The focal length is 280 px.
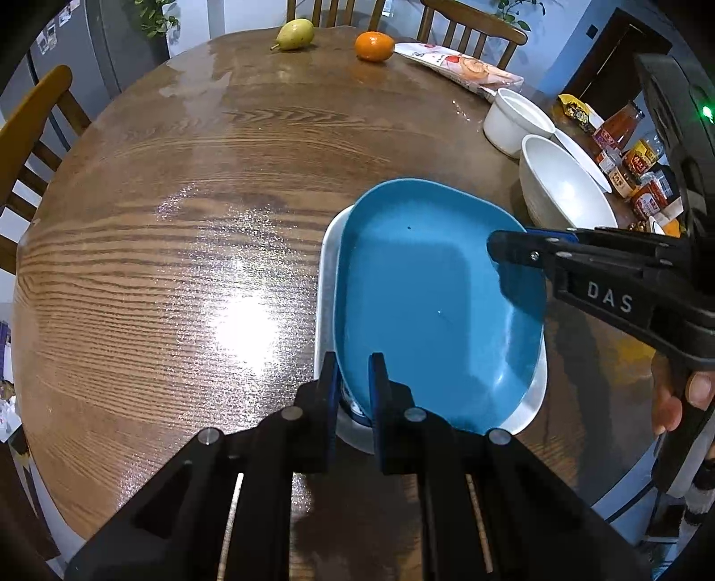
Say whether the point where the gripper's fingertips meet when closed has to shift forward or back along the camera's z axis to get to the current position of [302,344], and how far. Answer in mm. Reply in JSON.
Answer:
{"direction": "forward", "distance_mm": 25}

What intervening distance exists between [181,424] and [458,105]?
0.453 meters

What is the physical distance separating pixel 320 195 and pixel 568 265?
0.170 m

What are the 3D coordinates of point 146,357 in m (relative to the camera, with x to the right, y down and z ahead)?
(-0.136, 0.041, 0.133)

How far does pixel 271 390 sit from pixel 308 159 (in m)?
0.180

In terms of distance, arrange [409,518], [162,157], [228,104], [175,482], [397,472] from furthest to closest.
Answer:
1. [228,104]
2. [162,157]
3. [409,518]
4. [397,472]
5. [175,482]

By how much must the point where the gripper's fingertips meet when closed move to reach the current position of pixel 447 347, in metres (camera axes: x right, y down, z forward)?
(0.046, -0.006, 0.003)

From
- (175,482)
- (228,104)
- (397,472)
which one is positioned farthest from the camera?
(228,104)

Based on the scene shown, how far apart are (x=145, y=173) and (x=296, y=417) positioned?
0.259 m

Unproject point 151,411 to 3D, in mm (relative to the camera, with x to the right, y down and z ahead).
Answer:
(-129, 74, 121)

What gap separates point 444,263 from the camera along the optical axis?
5.73 inches

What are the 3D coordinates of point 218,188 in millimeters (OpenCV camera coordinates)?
(-112, -82, 185)

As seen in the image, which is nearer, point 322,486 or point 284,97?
point 322,486

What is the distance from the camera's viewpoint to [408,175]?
221 mm

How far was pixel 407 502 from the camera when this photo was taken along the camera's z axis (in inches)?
5.07

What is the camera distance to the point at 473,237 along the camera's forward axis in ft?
0.484

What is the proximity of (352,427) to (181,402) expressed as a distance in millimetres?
103

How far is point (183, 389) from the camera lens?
5.19 inches

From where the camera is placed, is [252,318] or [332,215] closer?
[252,318]

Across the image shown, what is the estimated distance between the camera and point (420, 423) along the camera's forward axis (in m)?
0.071

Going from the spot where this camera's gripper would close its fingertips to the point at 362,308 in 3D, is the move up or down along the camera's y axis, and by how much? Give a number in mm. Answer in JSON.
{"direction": "up", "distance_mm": 27}

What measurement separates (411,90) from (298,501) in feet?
1.447

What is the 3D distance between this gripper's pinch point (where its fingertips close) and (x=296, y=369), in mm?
41

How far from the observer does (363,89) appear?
0.890 feet

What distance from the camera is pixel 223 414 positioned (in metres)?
0.132

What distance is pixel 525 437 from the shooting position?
15.3 centimetres

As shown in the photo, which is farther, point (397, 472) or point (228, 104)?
point (228, 104)
